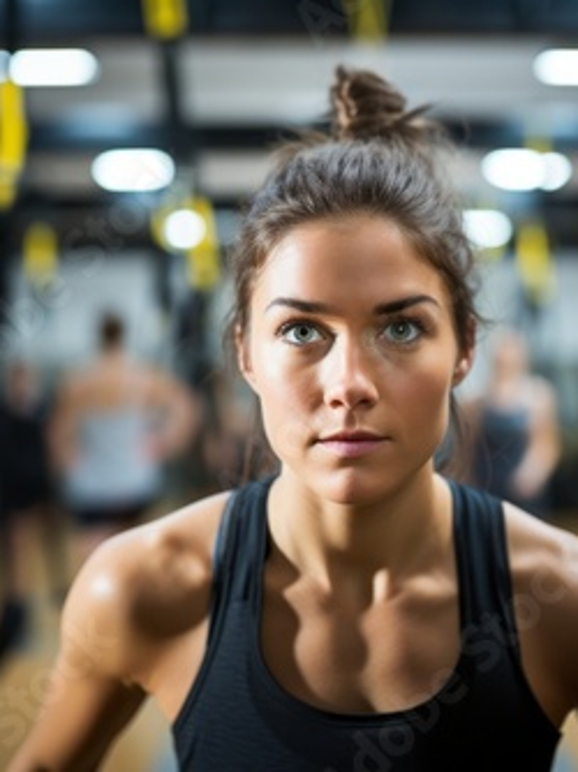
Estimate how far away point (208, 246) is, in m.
2.162
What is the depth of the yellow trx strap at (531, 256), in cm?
428.5
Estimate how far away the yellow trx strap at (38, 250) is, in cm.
317.8
